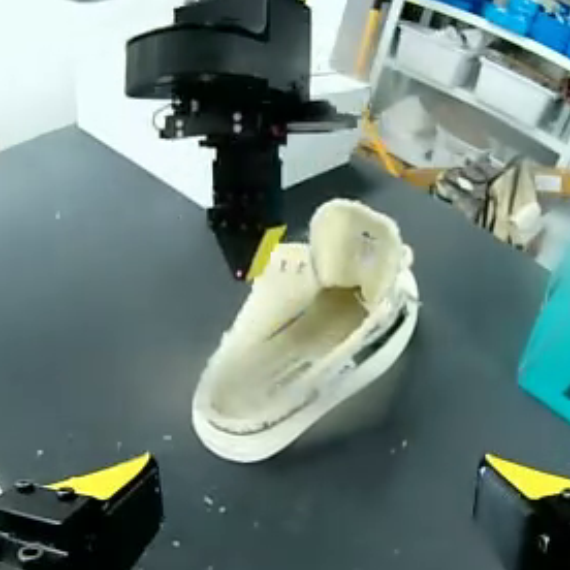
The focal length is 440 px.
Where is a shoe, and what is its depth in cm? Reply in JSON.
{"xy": [327, 319], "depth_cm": 36.4}
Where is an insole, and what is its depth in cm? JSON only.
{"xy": [248, 391], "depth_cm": 30.9}
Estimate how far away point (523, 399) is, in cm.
41.7
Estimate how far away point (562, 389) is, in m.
0.395
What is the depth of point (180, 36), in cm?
16.0
